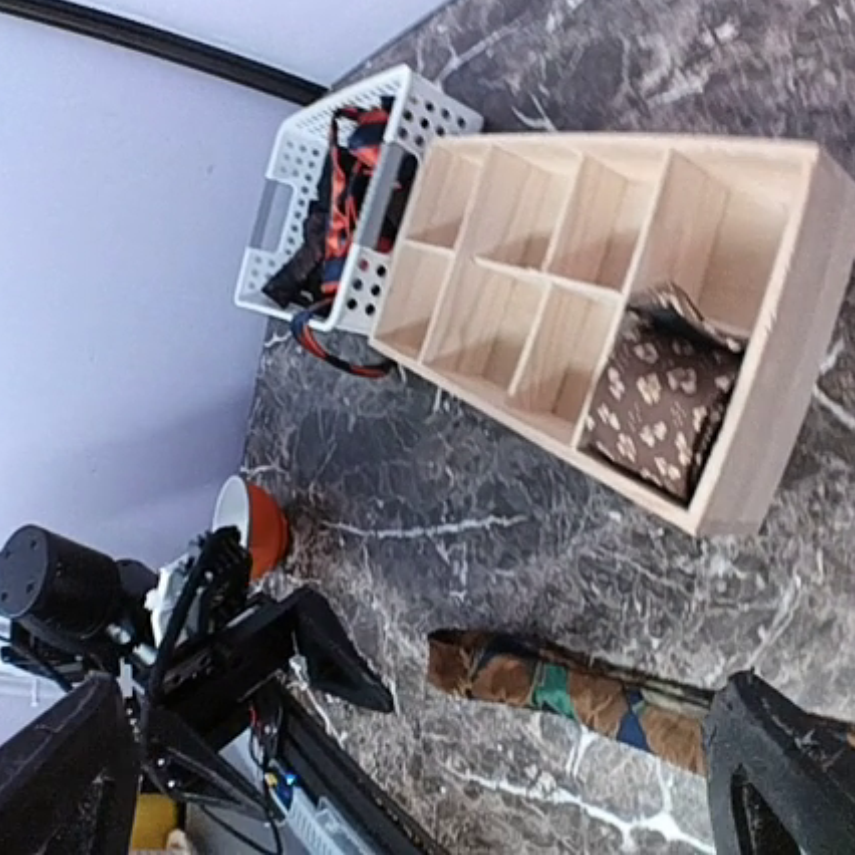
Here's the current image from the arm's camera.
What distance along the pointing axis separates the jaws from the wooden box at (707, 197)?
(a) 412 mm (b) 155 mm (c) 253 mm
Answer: c
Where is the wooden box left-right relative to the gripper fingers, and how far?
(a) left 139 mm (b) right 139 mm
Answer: b
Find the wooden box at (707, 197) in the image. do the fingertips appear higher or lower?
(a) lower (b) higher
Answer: a
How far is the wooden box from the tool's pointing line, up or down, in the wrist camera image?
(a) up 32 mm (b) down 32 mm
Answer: a
